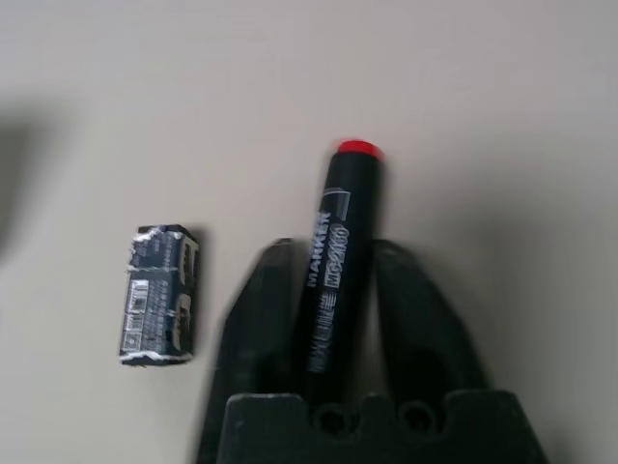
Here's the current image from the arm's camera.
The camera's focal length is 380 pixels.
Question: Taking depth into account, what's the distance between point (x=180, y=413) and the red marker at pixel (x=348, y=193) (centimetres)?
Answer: Point (x=180, y=413) and the red marker at pixel (x=348, y=193) sit about 8.1 cm from each other.

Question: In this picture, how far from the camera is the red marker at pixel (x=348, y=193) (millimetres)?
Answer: The red marker at pixel (x=348, y=193) is at a depth of 109 mm.

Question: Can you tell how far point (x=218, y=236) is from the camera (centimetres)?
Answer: The estimated depth of point (x=218, y=236) from the camera is 12.8 cm.

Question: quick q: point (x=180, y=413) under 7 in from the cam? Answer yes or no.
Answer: Yes.

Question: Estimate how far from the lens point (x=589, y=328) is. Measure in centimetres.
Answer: Point (x=589, y=328) lies at roughly 10.2 cm from the camera.

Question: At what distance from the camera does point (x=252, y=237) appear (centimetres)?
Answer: From the lens, point (x=252, y=237) is about 12.6 cm away.

